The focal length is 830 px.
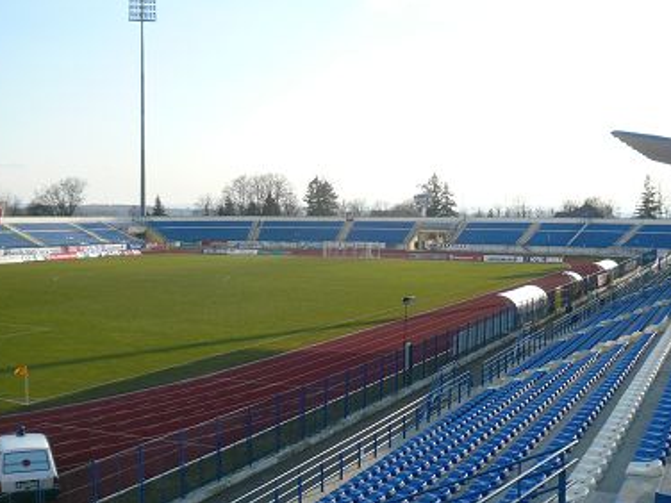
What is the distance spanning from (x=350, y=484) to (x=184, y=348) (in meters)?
19.2

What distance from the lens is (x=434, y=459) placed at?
45.9 feet

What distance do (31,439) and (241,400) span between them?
8488 mm

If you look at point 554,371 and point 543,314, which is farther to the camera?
point 543,314

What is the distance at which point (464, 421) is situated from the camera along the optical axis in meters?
16.7

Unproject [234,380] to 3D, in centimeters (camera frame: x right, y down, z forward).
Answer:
(-330, 423, 2714)

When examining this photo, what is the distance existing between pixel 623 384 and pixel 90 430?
13.0m

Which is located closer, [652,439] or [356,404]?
[652,439]

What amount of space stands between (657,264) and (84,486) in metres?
45.1

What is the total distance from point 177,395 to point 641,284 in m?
29.2

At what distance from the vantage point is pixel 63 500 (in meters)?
15.9

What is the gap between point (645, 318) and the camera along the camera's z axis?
26927 mm

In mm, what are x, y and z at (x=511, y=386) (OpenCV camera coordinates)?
(4306, 3308, 20603)

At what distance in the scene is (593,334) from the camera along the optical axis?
25.9 m

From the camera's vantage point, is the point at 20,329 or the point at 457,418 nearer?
the point at 457,418

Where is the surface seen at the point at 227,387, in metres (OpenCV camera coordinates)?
(-3.40, 4.30, 26.12)

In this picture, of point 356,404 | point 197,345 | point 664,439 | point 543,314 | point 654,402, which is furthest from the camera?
point 543,314

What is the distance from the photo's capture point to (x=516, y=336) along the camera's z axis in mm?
34760

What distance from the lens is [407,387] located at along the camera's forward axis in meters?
25.9

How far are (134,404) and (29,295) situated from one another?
29.2 metres

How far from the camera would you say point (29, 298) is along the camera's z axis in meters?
48.3

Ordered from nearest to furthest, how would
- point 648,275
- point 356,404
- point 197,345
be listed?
point 356,404 < point 197,345 < point 648,275

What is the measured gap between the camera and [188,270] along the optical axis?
229 feet
